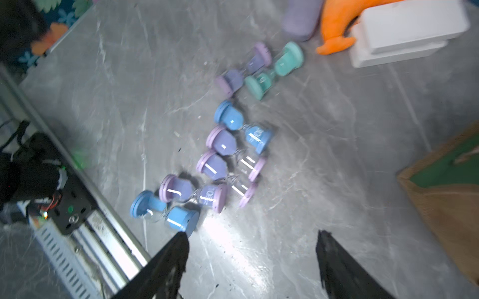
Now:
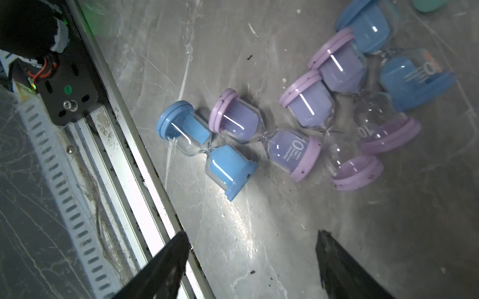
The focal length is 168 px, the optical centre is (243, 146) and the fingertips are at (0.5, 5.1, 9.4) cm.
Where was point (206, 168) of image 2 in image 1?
[166, 225]
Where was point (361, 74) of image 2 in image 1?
[235, 142]
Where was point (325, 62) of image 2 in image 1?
[212, 144]
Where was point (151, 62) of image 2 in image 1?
[122, 172]
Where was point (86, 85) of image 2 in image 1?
[82, 201]
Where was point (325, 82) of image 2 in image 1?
[218, 152]
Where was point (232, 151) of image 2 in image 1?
[178, 209]
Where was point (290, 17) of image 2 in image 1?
[195, 121]
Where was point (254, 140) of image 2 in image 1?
[191, 198]
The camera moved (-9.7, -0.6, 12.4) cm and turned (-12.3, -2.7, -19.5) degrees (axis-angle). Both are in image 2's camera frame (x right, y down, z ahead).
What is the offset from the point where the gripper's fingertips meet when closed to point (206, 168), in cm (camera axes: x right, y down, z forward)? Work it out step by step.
Match in image 1: (166, 225)
Lens distortion: small
Corrected for the turn = (166, 225) rotated by (12.3, 2.7, 19.5) degrees = (165, 158)
Parallax in x = 165 - 206 = -41 px
Pixels from centre = 165 - 243 = -78 px
Depth = (focal length × move right - pixels from centre × move ahead) / parallax = (168 × (-9.7) - (-78) × 12.4) / (-41) = (-1629.6 - (-967.2)) / (-41) = -662.4 / (-41) = 16.2 cm
Right of the camera = (x - centre x) × depth / focal length = (206 - 243) × 16.2 / 168 = -3.6 cm
Down from the camera = (y - centre y) × depth / focal length = (168 - 146) × 16.2 / 168 = 2.1 cm
From the fingertips = (right, down, depth) - fingertips = (-3.6, 2.1, 16.2) - (0.5, 5.1, 9.4) = (-4.1, -3.0, 6.8) cm
Between the fingers? no
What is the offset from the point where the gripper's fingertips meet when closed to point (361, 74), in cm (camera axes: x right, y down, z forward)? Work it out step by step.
Match in image 1: (235, 142)
Lens distortion: small
Corrected for the turn = (235, 142) rotated by (12.3, 2.7, 19.5) degrees = (251, 105)
Parallax in x = 251 - 361 = -110 px
Pixels from centre = 251 - 243 = 8 px
Depth = (focal length × move right - pixels from centre × move ahead) / parallax = (168 × (-9.7) - 8 × 12.4) / (-110) = (-1629.6 - 99.2) / (-110) = -1728.8 / (-110) = 15.7 cm
Right of the camera ≈ 11.0 cm
Down from the camera ≈ -6.3 cm
From the fingertips = (right, down, depth) - fingertips = (11.0, -6.3, 15.7) - (0.5, 5.1, 9.4) = (10.5, -11.4, 6.3) cm
Between the fingers? no
